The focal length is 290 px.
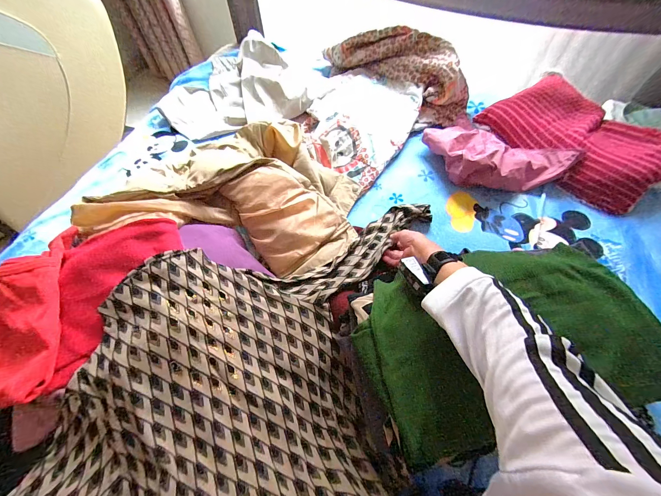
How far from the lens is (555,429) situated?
20.5 cm

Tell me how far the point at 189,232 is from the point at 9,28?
0.938 meters

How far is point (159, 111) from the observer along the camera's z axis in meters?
0.938

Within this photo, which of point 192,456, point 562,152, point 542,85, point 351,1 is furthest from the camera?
point 351,1

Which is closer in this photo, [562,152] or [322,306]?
[322,306]

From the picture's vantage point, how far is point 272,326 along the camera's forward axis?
561 mm

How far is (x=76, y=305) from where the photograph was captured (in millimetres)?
500

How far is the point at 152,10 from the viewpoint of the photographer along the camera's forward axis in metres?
1.481

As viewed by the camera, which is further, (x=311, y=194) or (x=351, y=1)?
(x=351, y=1)

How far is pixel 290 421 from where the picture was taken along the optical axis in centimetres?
48.5

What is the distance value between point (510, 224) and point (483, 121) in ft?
1.203

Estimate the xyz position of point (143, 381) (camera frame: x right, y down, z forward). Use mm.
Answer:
(-291, 208, 452)

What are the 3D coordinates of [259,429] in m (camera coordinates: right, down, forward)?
(-0.116, 0.297, 0.473)

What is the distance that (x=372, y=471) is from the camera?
46.7 cm

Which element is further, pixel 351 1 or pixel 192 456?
pixel 351 1

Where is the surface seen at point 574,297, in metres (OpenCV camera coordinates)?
(0.420, 0.085, 0.498)

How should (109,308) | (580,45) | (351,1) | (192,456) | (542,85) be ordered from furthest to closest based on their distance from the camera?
(351,1) → (580,45) → (542,85) → (109,308) → (192,456)

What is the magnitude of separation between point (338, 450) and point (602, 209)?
843mm

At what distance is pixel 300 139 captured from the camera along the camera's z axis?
71.2cm

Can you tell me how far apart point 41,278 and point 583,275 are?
0.923m

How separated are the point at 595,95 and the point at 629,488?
1442 millimetres

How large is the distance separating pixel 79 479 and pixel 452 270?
2.100ft

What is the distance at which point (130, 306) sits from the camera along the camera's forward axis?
48.8cm
